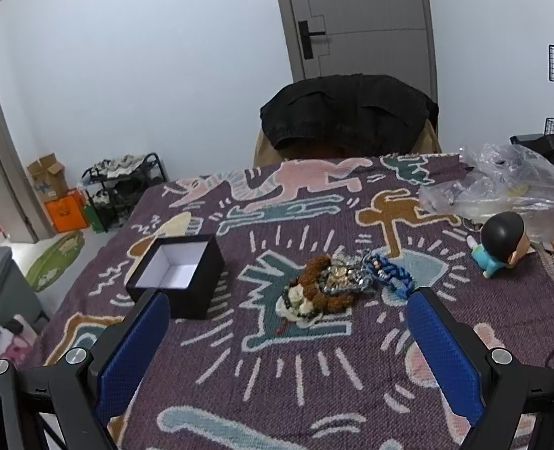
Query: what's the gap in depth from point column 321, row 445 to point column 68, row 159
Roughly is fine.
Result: Point column 68, row 159 is 1.91m farther back.
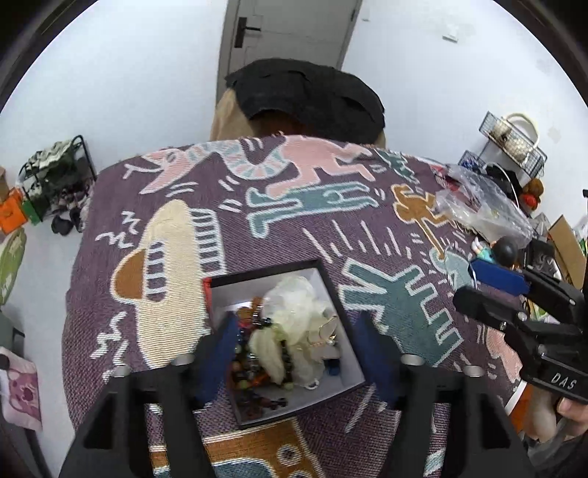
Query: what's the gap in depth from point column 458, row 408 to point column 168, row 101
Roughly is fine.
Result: Point column 168, row 101 is 1.00m farther back.
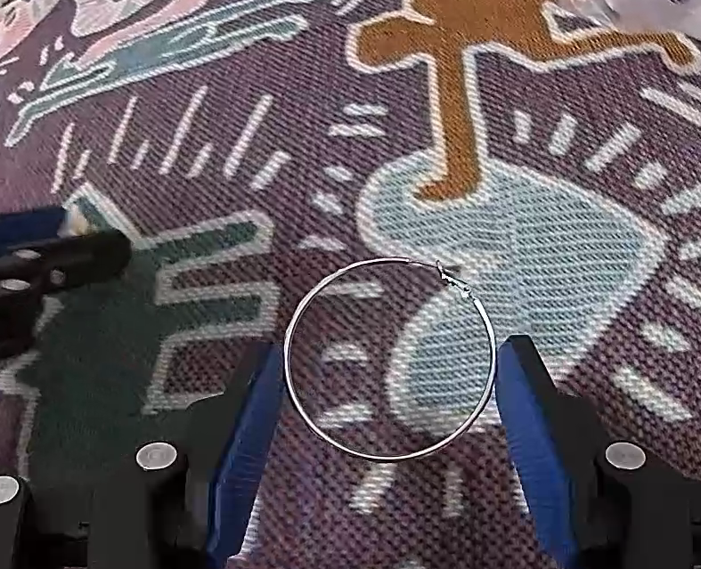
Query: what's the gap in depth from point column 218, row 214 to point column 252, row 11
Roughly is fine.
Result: Point column 252, row 11 is 0.08m farther back.
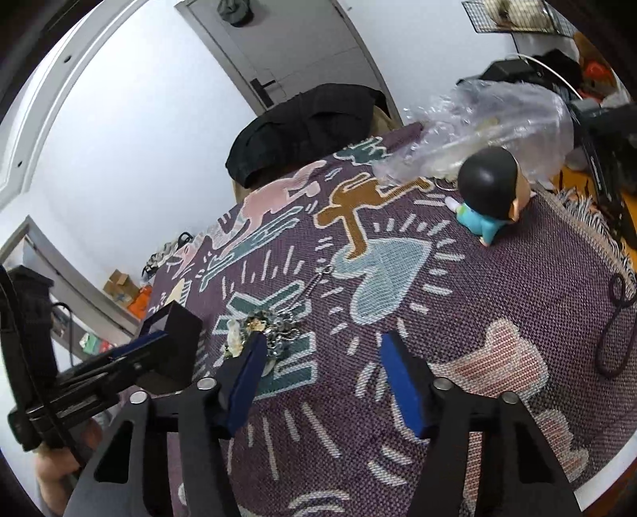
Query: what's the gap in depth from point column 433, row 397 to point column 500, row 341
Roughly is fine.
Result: Point column 500, row 341 is 0.07m farther back.
